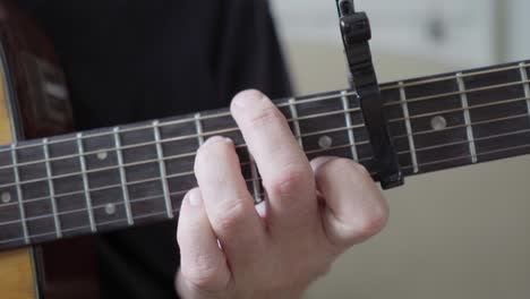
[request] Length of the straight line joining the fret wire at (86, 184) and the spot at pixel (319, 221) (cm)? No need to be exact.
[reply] approx. 13 cm
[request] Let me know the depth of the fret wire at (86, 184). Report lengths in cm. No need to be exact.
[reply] approx. 46 cm
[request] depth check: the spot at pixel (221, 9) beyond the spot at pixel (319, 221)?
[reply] yep
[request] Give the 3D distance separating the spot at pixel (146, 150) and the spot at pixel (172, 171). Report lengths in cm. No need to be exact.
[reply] approx. 2 cm
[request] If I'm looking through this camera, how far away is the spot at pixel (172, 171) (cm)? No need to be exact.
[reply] approx. 45 cm
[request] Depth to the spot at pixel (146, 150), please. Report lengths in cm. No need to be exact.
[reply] approx. 45 cm
